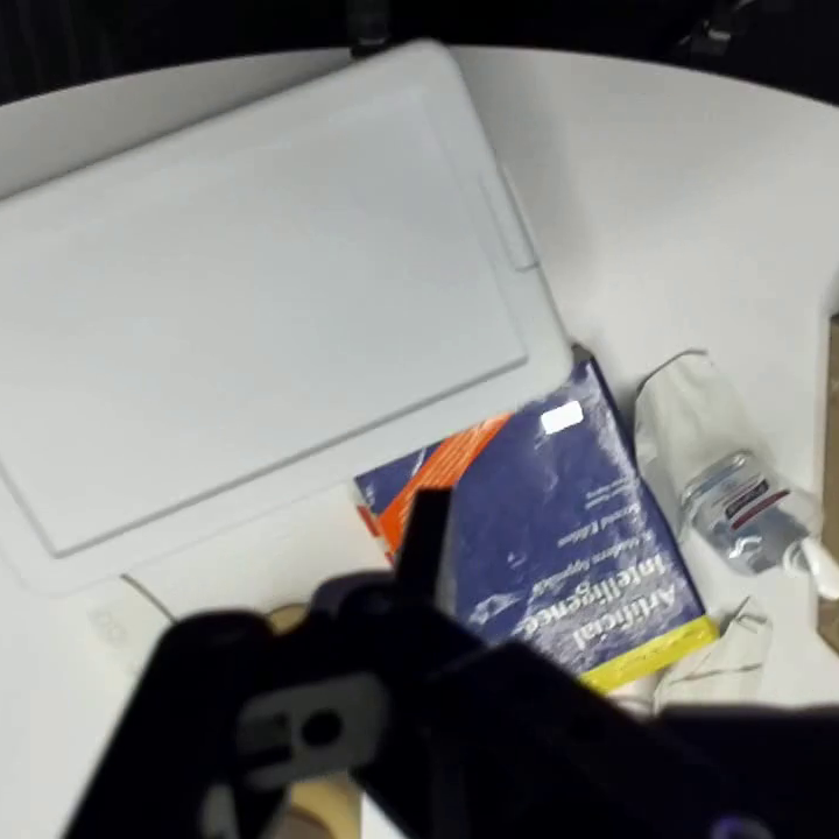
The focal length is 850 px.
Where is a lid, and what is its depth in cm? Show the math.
Location: (238, 312)
Edges: (137, 148), (281, 503)
Size in the image = sqrt((281 - 137)^2 + (503 - 148)^2) = 383 px
Actual size: about 20.0 cm
Depth = focal length * actual size / size in the image = 850 * 20.0 / 383 = 44.4 cm
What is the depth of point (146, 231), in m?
0.441
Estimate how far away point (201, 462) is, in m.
0.473
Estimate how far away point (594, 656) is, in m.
0.630
